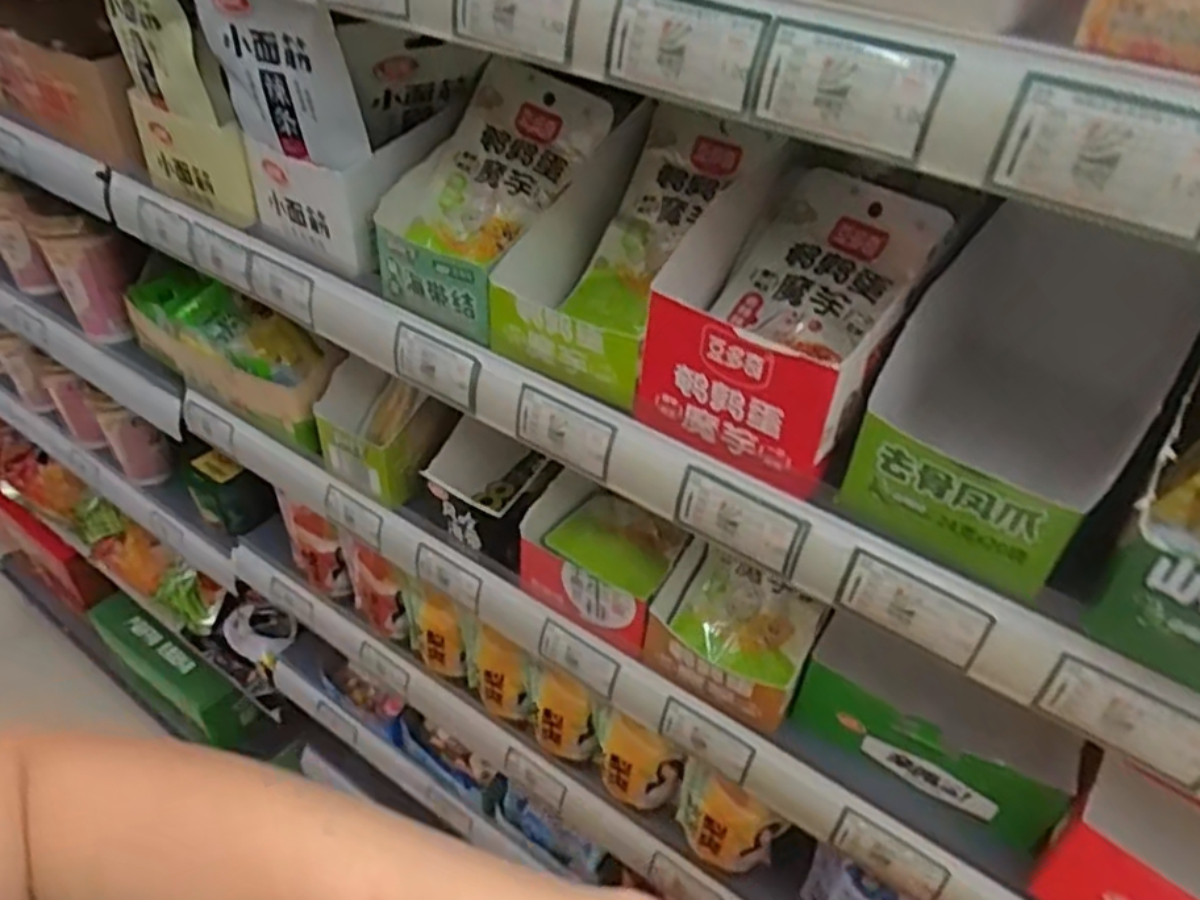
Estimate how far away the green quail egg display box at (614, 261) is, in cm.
47.7
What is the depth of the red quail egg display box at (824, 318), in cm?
42.3
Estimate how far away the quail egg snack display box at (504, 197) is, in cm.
50.5
